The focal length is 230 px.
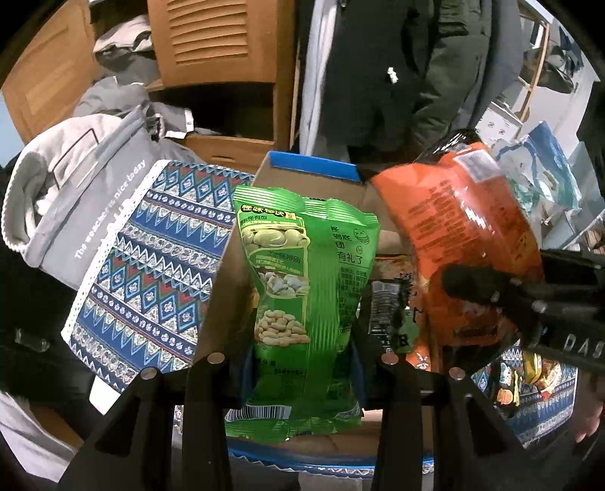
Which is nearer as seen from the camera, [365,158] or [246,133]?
[365,158]

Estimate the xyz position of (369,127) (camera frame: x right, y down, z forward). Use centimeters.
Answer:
(15.7, -29.1, 45.8)

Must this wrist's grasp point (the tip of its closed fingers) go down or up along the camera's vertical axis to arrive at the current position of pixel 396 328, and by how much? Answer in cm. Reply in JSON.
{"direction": "down", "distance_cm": 3.9}

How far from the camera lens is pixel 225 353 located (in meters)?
0.079

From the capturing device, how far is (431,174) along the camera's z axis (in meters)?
0.106

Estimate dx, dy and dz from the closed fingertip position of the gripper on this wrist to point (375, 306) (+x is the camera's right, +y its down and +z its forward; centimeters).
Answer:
(7.5, 1.7, 9.0)

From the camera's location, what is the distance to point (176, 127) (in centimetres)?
64.5

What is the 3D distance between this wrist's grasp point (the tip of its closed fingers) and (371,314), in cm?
11.6

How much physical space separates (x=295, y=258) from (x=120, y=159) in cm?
42.0

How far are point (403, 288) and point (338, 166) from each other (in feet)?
0.517

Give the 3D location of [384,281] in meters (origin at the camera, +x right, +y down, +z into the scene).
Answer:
(0.088, 0.028, 0.235)

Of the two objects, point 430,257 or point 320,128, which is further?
point 320,128

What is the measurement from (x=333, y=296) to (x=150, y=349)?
0.947ft

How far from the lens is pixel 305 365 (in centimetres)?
8.6

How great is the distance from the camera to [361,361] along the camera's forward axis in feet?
0.254

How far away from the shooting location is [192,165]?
370mm

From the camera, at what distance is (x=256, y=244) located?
0.098 m

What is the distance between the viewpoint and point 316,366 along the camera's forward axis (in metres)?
0.087

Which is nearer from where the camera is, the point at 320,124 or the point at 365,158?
the point at 320,124

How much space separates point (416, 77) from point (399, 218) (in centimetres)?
46.4

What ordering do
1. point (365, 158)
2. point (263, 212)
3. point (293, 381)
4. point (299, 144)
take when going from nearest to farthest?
point (293, 381)
point (263, 212)
point (299, 144)
point (365, 158)

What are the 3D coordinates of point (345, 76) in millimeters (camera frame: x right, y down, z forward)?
(91, -372, 374)

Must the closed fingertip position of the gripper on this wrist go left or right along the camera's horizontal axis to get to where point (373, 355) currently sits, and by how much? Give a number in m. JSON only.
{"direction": "right", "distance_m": 0.027}

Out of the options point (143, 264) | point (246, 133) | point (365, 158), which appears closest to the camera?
point (143, 264)

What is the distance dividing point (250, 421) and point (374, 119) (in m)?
0.563

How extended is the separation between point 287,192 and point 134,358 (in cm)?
30.4

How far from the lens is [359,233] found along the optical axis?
0.115 meters
